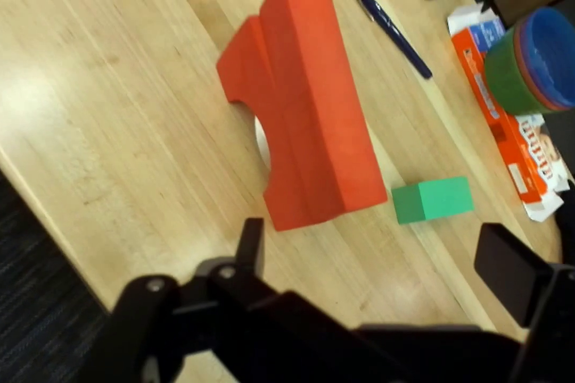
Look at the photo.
Input: What does the small green block @ (433,199) measure across? Answer in a sentence.
Output: Width-wise, the small green block @ (433,199) comes in at 3.8 centimeters.
Input: What's the end-to-end length of the small green block @ (433,199)? Answer in a sentence.
Output: The real-world length of the small green block @ (433,199) comes to approximately 8.3 centimeters.
Input: Which is nearest the camera out of the small green block @ (433,199) and the orange box @ (503,123)? Answer in a sentence.
Output: Looking at the small green block @ (433,199) and the orange box @ (503,123), what sits nearer the lens is the small green block.
Input: How far does the large red arch block @ (322,116) lie from the point of view of this shot? Answer in a sentence.
Output: The range from the camera to the large red arch block @ (322,116) is 23.8 centimeters.
Input: Between the orange box @ (503,123) and the large red arch block @ (322,116), what's the distance? Answer in a sentence.
Output: A string stretched from the orange box @ (503,123) to the large red arch block @ (322,116) would measure 35.6 centimeters.
